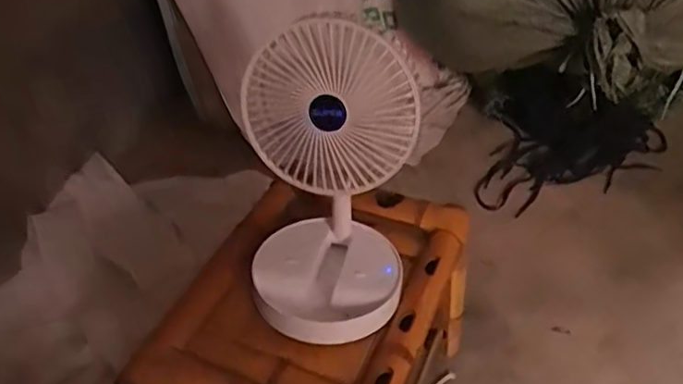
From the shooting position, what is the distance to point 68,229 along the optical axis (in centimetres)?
98.2

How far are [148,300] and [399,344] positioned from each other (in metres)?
0.511

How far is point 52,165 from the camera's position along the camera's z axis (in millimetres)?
982

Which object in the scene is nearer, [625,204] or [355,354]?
[355,354]

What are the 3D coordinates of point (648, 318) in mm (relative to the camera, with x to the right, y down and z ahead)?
(469, 193, 950)

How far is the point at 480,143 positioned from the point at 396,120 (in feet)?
2.501

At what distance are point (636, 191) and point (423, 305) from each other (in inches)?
27.19

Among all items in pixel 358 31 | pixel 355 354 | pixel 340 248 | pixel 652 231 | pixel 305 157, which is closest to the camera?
pixel 358 31

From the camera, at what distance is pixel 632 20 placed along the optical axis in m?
0.983

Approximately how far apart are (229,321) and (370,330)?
14.7 cm

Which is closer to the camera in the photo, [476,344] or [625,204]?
[476,344]

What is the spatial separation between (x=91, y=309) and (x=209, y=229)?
0.291 meters

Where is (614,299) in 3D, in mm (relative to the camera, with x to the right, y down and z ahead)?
(416, 164, 948)

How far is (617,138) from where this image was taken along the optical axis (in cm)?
127.8

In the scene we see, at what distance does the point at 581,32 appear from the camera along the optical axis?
1036mm

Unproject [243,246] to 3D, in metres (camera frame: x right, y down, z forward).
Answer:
(-0.114, 0.064, 0.725)

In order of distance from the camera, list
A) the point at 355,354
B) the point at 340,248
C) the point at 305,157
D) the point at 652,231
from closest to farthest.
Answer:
the point at 305,157
the point at 355,354
the point at 340,248
the point at 652,231

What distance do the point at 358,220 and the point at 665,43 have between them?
0.652 meters

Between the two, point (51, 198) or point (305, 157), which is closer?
point (305, 157)

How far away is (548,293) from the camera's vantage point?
37.41 inches

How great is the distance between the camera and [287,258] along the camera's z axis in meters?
0.705

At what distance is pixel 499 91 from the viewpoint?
134.6 cm

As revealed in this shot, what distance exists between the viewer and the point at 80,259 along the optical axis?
0.972m
